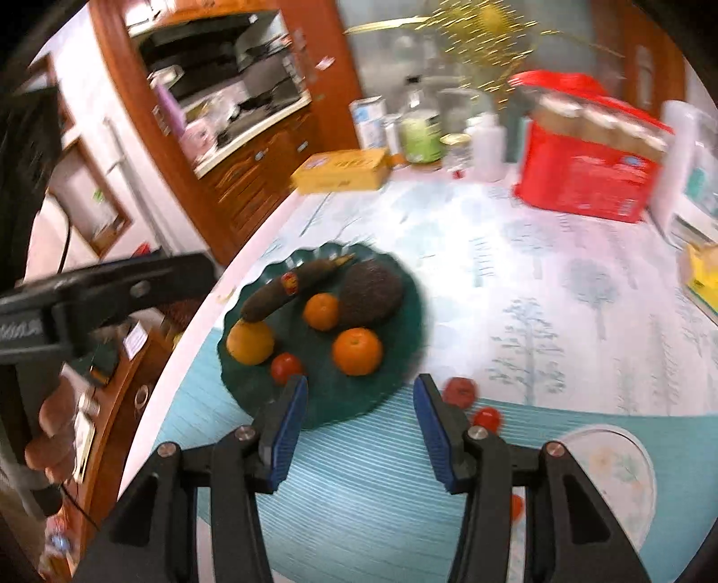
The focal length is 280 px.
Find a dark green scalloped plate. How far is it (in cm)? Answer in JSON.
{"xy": [337, 397], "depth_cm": 24.8}
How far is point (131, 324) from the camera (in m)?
1.036
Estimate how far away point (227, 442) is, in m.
0.071
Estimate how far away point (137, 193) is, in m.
0.859
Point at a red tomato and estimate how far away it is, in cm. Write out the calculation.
Pixel: (285, 365)
Opposite edges: (271, 376), (299, 359)
Apparent size = √((299 - 271)² + (376 - 359)²) = 33 px
Real size ≈ 3.2 cm
Distance from the camera = focal length · real size / apparent size = 280 · 3.2 / 33 = 27.2 cm
